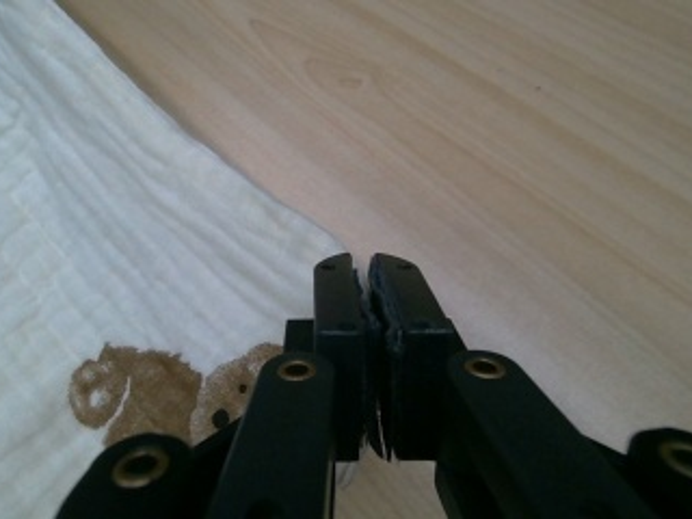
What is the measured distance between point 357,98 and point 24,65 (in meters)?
0.142

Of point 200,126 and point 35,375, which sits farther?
point 200,126

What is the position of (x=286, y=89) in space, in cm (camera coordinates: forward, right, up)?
(19.7, -2.5, 7.2)

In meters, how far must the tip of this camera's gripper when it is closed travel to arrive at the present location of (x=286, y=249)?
0.047

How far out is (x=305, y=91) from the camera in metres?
0.196

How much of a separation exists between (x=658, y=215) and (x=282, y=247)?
133 millimetres

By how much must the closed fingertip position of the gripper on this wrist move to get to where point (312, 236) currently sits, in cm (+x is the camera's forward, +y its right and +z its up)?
(4.5, -1.5, 1.4)

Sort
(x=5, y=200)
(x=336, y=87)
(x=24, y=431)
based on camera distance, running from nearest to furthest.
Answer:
(x=24, y=431) < (x=5, y=200) < (x=336, y=87)

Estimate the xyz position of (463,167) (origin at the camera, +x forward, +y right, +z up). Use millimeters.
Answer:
(179, 44, 35)

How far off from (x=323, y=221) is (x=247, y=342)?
5.4cm

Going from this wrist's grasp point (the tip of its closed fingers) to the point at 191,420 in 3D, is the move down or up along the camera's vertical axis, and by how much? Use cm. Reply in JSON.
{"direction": "down", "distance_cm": 3.6}

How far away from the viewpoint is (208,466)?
6.0cm

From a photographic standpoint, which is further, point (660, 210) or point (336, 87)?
point (336, 87)

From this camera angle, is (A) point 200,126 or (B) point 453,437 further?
(A) point 200,126

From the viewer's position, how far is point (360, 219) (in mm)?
168

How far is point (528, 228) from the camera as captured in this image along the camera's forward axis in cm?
16.8

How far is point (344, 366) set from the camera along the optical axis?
7.5 centimetres

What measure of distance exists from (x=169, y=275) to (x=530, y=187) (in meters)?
0.132

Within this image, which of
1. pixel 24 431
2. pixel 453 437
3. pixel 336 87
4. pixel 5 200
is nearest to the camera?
pixel 453 437

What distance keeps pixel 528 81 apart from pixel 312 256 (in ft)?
0.410

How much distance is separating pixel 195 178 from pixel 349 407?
122mm

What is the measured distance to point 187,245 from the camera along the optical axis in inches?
6.22

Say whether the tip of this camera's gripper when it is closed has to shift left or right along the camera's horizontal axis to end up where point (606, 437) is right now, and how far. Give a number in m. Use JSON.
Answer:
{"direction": "right", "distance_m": 0.071}

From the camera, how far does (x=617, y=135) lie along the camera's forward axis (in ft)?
0.615

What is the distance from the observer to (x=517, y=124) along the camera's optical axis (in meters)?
0.190

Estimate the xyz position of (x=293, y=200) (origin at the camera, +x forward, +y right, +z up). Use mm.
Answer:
(171, -20, 22)

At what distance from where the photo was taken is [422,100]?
0.195 meters
